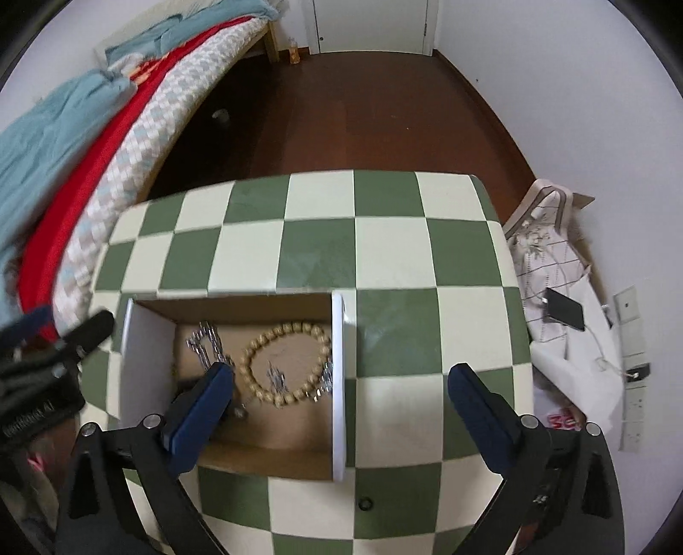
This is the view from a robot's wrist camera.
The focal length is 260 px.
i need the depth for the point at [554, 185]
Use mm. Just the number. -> 430
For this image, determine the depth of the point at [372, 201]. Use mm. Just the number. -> 272
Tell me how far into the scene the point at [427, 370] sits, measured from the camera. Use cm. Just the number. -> 20.9
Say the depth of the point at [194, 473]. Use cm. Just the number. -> 18.1
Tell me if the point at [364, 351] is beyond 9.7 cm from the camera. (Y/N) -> Y
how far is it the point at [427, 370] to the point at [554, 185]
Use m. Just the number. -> 0.578
